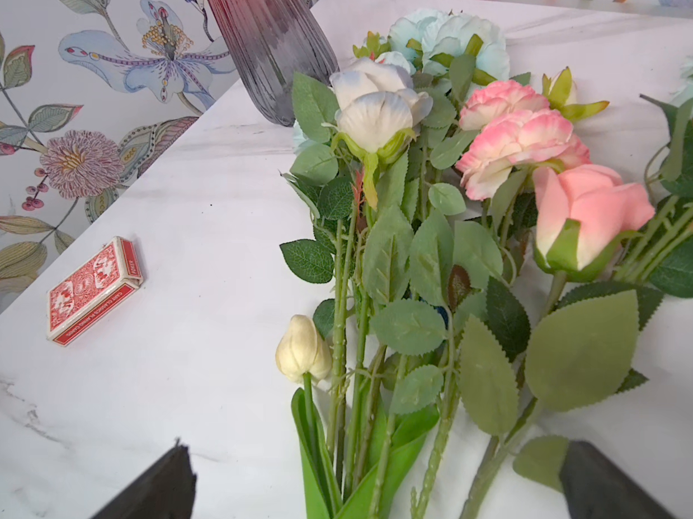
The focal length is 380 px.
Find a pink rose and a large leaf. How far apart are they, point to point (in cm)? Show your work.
Pink rose: at (501, 98), depth ≈ 25.0 cm
Large leaf: at (580, 352), depth ≈ 19.2 cm
Gap across the image ≈ 14.6 cm
Depth gap = 25.0 − 19.2 = 5.8 cm
Total distance = √(gap across the image² + depth gap²) = √(14.6² + 5.8²) = 15.7 cm
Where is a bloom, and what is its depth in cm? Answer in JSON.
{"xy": [80, 158], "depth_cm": 49.2}
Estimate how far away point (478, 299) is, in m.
0.212
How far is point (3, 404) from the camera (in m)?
0.360
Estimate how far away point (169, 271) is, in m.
0.374
